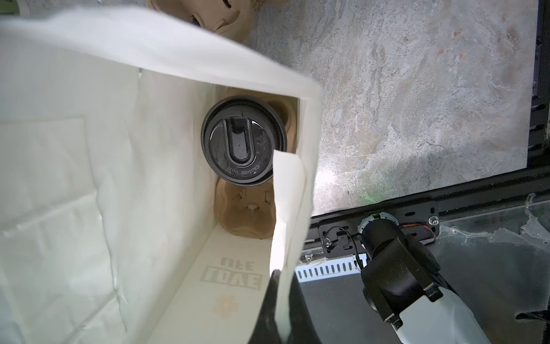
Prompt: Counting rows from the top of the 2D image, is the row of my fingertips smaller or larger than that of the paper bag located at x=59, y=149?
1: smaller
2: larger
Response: 2

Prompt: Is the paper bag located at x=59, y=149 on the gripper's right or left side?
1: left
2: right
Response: 1

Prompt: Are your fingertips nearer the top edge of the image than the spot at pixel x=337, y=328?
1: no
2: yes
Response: 2

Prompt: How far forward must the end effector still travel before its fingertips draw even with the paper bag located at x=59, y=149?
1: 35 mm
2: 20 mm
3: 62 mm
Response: 2

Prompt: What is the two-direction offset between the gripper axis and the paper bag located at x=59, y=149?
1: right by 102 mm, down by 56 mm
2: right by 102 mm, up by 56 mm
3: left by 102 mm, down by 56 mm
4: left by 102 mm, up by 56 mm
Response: 4

